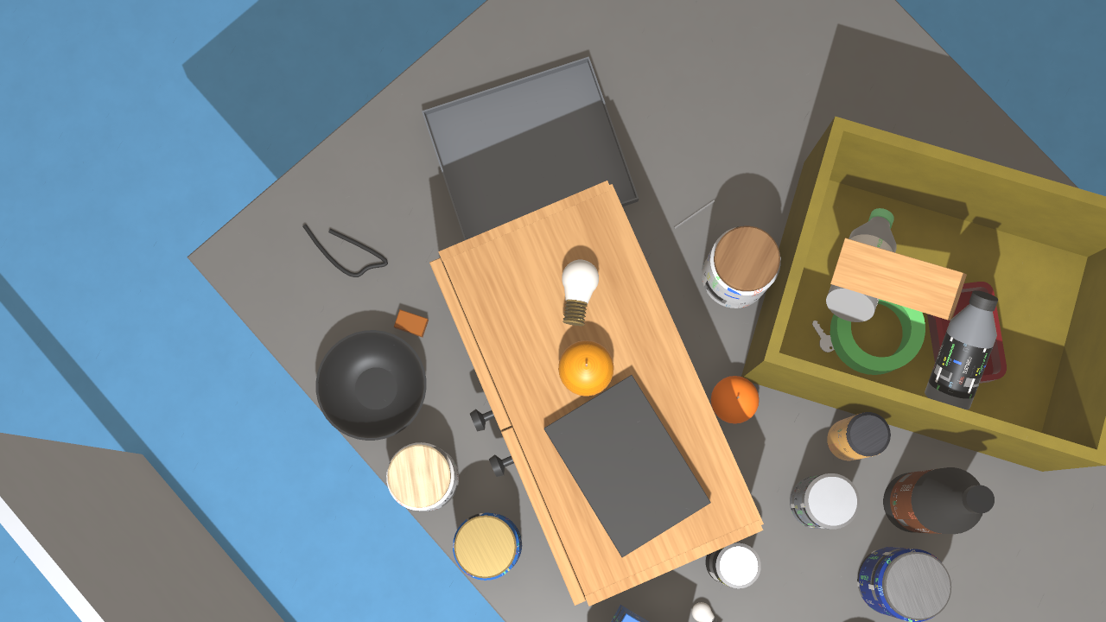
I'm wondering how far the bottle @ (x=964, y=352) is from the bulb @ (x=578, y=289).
0.45 m
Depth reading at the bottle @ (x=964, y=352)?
1.66 m
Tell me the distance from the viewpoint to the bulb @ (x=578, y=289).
1.64 m
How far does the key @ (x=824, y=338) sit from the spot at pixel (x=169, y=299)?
1.31 m
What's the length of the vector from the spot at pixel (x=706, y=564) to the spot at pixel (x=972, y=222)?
0.56 m
